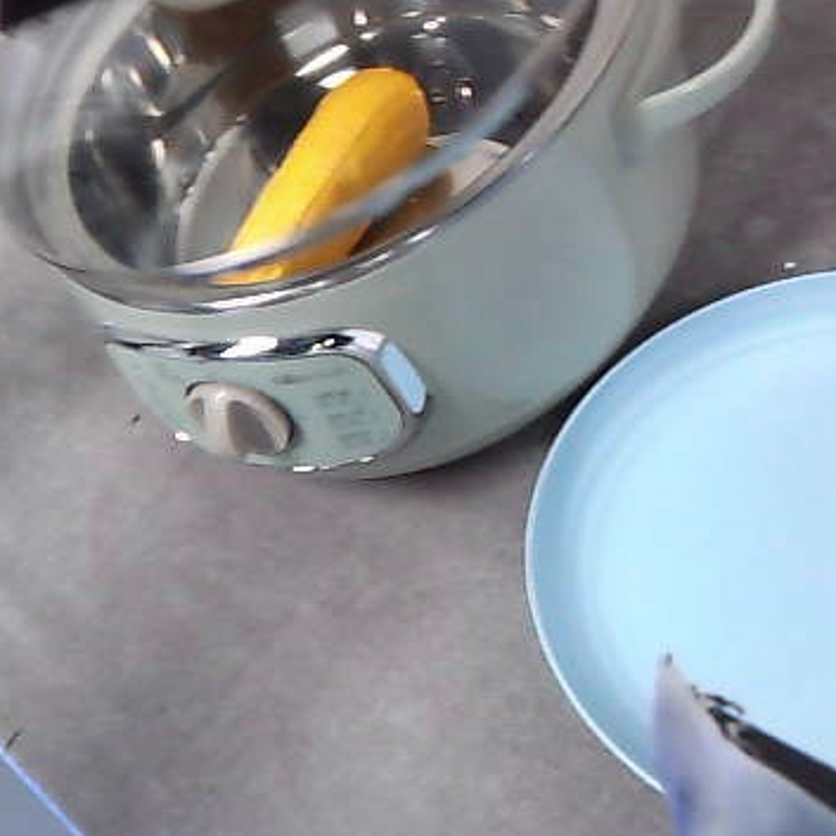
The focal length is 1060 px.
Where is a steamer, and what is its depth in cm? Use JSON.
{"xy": [515, 299], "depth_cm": 34.5}
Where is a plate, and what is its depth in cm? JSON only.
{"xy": [811, 534], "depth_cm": 36.0}
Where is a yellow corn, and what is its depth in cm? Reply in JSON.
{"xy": [325, 169], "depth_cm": 41.0}
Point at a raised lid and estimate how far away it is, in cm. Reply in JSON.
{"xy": [110, 152], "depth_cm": 43.1}
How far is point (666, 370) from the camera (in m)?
0.40
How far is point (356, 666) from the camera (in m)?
0.41
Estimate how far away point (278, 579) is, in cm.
44.6
